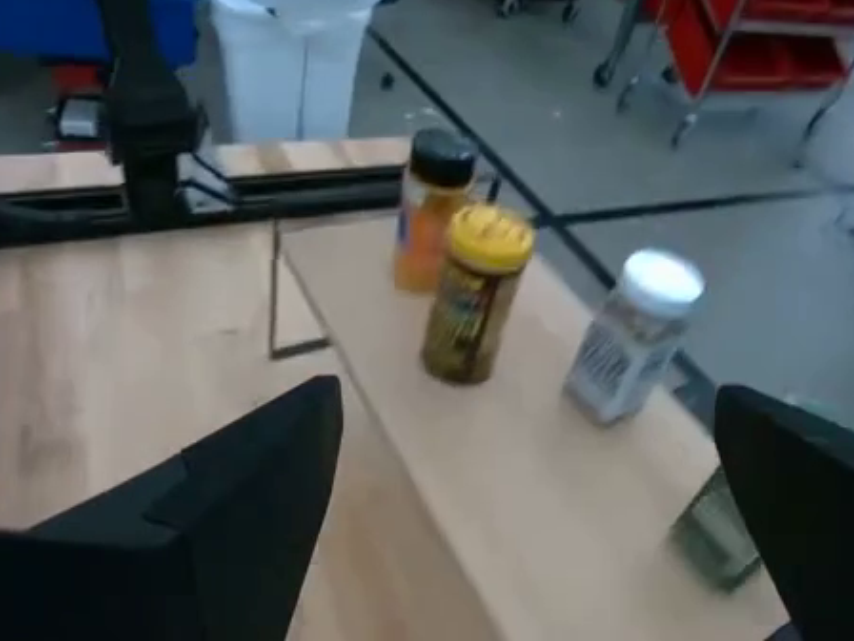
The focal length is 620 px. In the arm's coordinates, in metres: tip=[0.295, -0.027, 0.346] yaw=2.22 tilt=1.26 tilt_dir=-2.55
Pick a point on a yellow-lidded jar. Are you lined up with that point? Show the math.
Yellow-lidded jar: pixel (490, 239)
Going straight down, the gripper lands: below the picture
Error right in the picture: about 0.015 m
Error up in the picture: about 0.211 m
Picture right, in the arm's axes = (cos(yaw), sin(yaw)) = (cos(2.22), sin(2.22)) = (-0.605, 0.797)
Picture up, in the arm's axes = (-sin(yaw), cos(yaw)) = (-0.797, -0.605)
Move = error right * picture right + error up * picture up = 0.015 * (-0.605, 0.797) + 0.211 * (-0.797, -0.605) = (-0.177, -0.116) m
Goal = tip + move = (0.295, -0.027) + (-0.177, -0.116) = (0.118, -0.143) m
Distance to move = sqrt((-0.177)^2 + (-0.116)^2) = 0.212 m
Lined up (within 0.02 m)? 0.212 >= 0.02, so no
